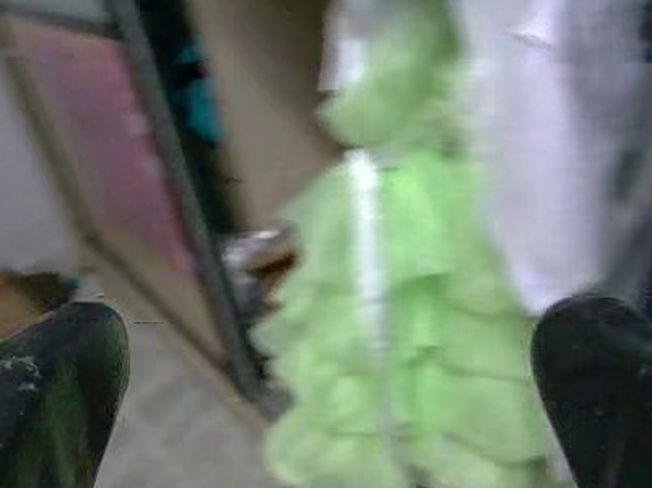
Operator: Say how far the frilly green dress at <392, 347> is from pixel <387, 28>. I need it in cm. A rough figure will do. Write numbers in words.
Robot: thirty-two centimetres
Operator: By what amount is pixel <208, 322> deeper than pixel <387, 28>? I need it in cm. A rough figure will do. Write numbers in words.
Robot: forty-eight centimetres
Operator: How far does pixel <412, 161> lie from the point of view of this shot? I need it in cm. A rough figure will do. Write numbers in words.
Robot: sixty-eight centimetres
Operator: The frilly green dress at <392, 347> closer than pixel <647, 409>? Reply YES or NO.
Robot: NO
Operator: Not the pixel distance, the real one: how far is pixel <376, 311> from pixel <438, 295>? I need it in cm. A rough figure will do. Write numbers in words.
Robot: seven centimetres
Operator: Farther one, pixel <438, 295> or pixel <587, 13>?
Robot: pixel <438, 295>
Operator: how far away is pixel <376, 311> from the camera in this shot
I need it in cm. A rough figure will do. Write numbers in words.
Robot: seventy centimetres
